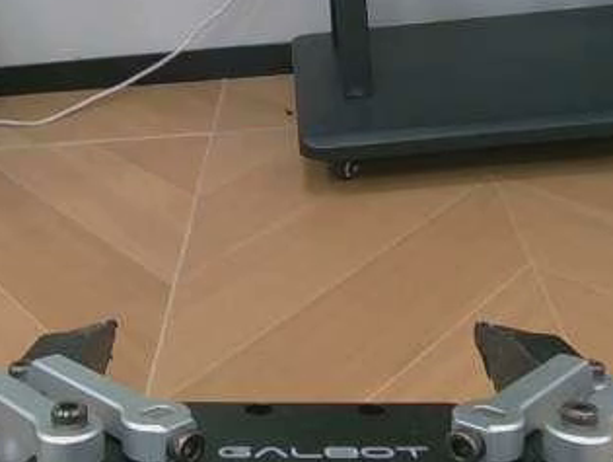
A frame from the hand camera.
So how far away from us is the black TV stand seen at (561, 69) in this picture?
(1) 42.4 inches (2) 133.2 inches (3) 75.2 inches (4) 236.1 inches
(1) 42.4 inches
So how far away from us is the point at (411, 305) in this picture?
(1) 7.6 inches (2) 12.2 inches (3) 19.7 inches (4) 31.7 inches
(4) 31.7 inches
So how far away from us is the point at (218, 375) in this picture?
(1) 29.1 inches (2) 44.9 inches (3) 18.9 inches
(1) 29.1 inches
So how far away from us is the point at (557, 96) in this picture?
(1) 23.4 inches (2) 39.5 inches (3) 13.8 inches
(2) 39.5 inches
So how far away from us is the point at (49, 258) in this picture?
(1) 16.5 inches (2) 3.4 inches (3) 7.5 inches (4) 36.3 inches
(4) 36.3 inches
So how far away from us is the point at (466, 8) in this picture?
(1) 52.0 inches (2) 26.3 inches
(1) 52.0 inches
